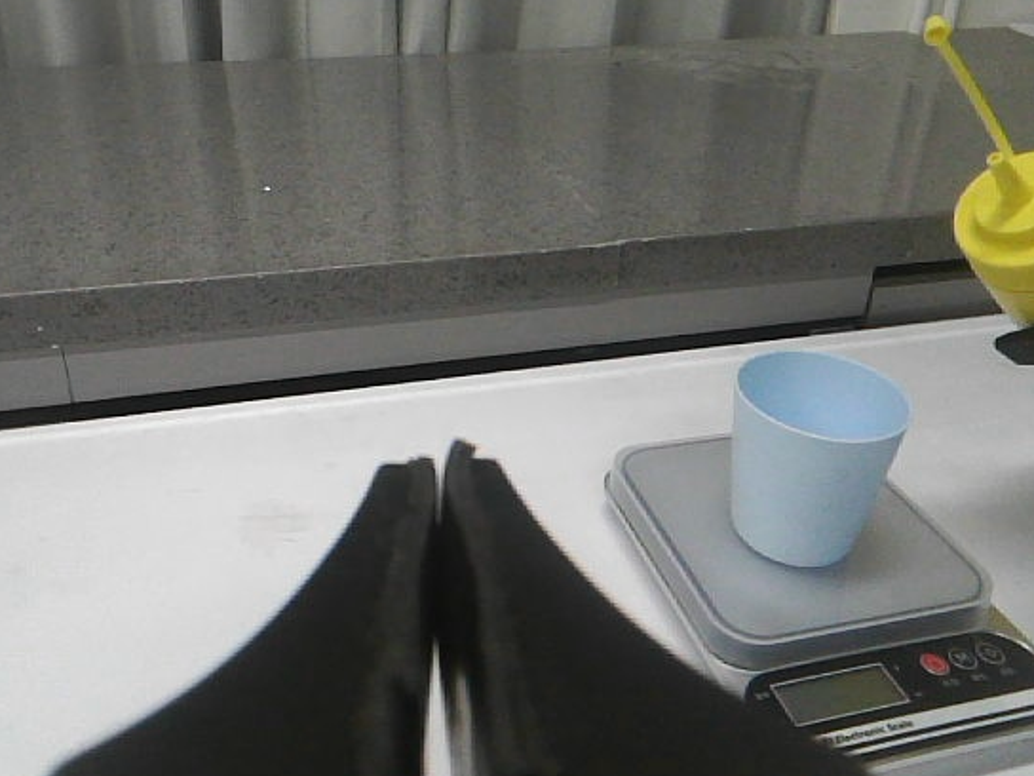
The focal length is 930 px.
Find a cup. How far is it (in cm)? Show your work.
Position in the image: (818, 409)
Edge pixels: (761, 552), (840, 356)
Size in pixels = √((840 - 761)² + (552 - 356)²) = 211 px
Physical size ≈ 10.1 cm
Distance = focal length × physical size / size in pixels = 930 × 10.1 / 211 = 44.5 cm
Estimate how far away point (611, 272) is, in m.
0.650
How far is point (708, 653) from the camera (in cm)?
42.4
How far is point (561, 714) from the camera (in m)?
0.065
